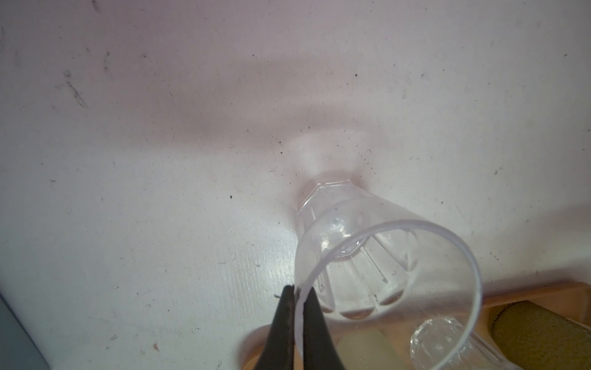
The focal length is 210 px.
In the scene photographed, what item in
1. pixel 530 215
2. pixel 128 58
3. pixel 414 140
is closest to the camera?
pixel 128 58

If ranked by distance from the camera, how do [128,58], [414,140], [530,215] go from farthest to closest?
1. [530,215]
2. [414,140]
3. [128,58]

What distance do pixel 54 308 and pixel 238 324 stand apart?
145 mm

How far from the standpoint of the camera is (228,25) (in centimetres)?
13.5

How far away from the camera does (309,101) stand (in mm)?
151

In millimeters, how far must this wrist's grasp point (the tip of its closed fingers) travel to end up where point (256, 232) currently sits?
82

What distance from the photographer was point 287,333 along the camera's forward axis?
0.218 feet

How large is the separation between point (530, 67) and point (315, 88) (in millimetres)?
173

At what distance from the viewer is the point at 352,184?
168mm

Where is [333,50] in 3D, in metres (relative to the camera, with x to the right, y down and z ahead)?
(0.026, -0.086, 0.145)

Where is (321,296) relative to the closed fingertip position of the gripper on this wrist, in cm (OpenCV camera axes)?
(1.7, 2.0, 4.3)

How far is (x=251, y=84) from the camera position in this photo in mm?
144

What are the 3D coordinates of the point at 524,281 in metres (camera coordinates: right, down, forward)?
(0.235, 0.096, 0.212)

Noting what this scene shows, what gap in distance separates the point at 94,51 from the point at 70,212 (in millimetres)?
107

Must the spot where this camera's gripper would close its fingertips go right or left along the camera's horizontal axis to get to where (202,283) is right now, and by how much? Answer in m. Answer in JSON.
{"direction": "left", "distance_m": 0.079}

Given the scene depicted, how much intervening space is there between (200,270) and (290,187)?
0.10m

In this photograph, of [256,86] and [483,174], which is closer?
[256,86]

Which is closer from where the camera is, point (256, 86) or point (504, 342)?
point (256, 86)

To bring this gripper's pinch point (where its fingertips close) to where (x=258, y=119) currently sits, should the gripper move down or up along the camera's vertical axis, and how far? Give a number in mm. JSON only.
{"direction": "up", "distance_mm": 93}

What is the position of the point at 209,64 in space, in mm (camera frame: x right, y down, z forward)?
(-59, -74, 139)

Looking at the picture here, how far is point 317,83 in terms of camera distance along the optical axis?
0.15 m

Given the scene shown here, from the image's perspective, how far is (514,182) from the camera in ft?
0.61

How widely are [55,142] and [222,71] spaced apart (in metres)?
0.12

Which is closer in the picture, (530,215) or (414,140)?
(414,140)

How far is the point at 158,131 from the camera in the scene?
5.70 inches

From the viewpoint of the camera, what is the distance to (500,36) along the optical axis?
0.16 m

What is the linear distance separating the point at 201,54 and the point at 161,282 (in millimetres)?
167
